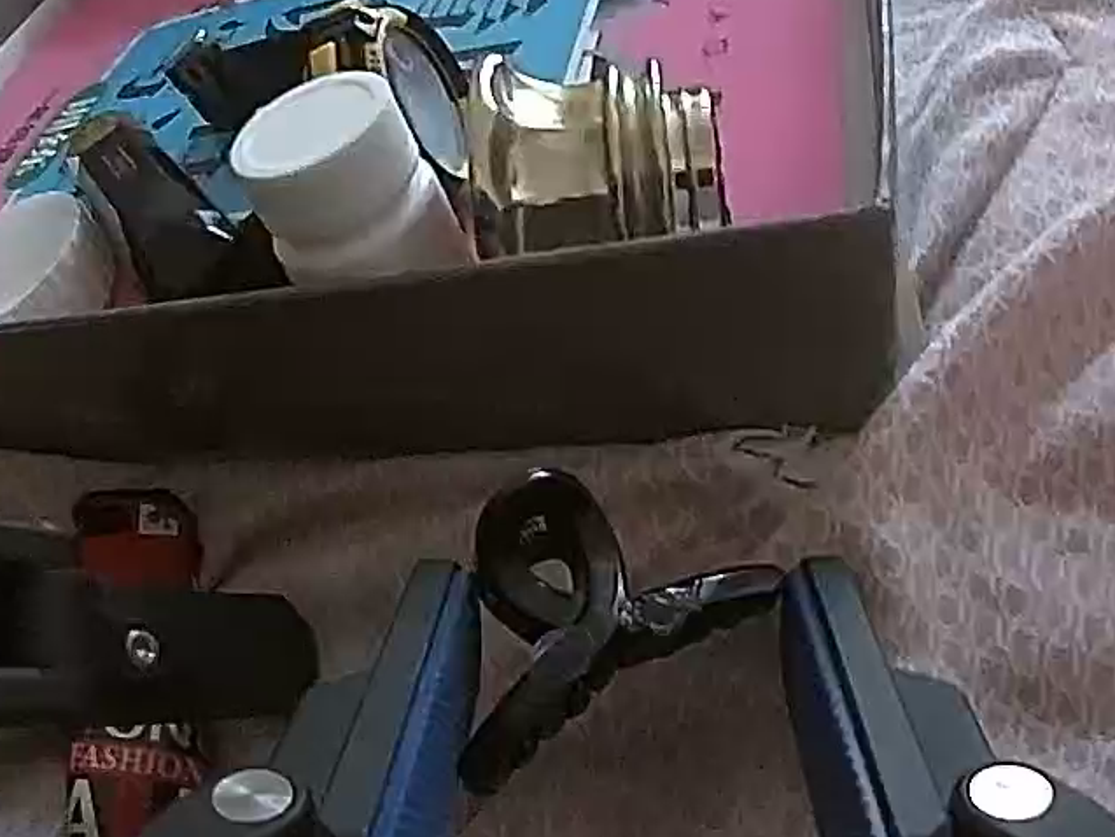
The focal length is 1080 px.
If the picture were mirrored vertically, on which side of the gold fitting would the white-capped pill bottle at <342, 175> show up, left or right?
a: left
b: right
a

In the camera view, does sliding the gold fitting away from the white-capped pill bottle at <342, 175> mean moving it left or right?
a: left
b: right
b

Suppose the robot wants the shallow grey box at <366, 351> to leave its view as fast as possible. Should it rotate the camera left or right?
a: left
b: right
b

Want the shallow grey box at <366, 351> farther from the image centre? Push it from which side, left or right?
a: left
b: right
b

